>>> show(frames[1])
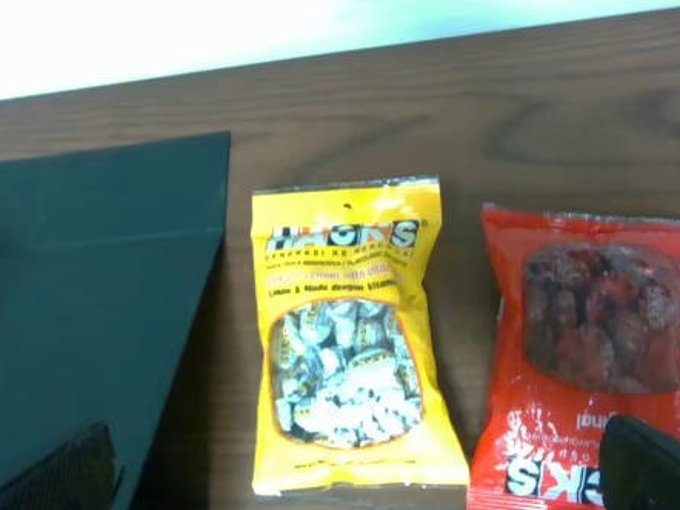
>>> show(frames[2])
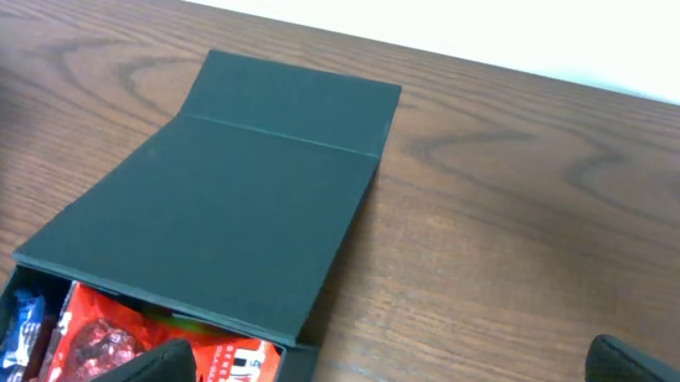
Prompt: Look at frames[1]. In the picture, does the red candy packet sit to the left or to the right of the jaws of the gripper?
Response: Right

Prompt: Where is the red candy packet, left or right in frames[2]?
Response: Left

